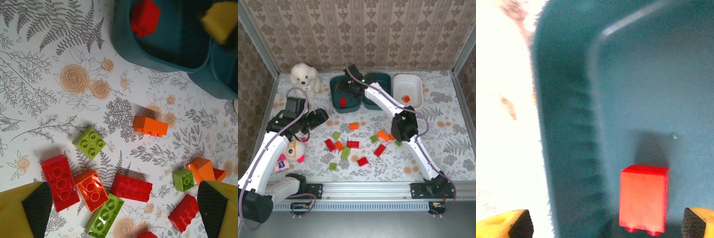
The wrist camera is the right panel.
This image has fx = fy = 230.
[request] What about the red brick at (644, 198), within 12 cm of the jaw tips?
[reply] Yep
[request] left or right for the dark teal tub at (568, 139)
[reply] left
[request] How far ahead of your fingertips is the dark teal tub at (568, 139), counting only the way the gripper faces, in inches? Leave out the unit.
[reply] 4.0
